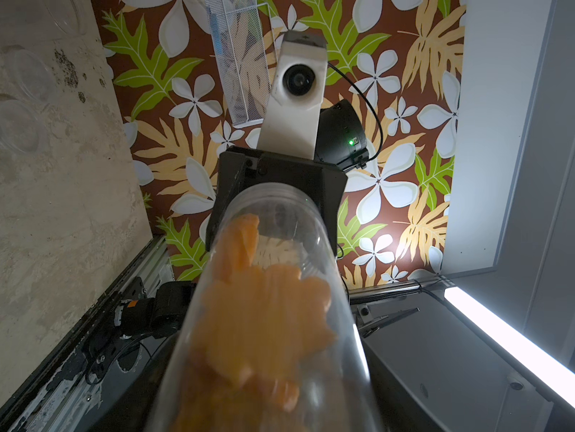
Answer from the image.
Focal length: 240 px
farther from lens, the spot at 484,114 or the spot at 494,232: the spot at 494,232
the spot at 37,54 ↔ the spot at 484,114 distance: 1088 mm
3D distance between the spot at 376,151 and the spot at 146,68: 675 mm
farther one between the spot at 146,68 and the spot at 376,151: the spot at 376,151
